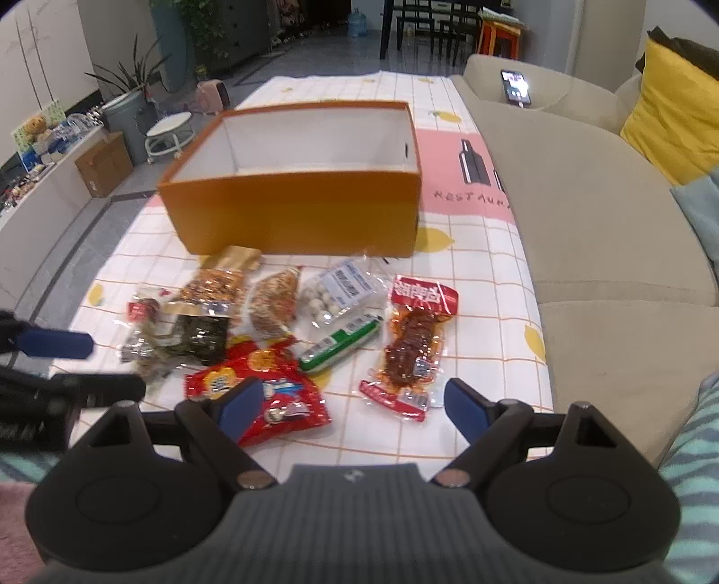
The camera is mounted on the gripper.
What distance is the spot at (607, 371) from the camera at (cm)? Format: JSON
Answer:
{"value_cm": 29.4}
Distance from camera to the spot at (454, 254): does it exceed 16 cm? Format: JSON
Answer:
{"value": true}
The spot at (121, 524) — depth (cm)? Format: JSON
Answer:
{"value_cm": 3.7}
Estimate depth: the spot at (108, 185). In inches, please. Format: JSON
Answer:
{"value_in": 51.6}
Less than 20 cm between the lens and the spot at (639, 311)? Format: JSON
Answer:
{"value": false}
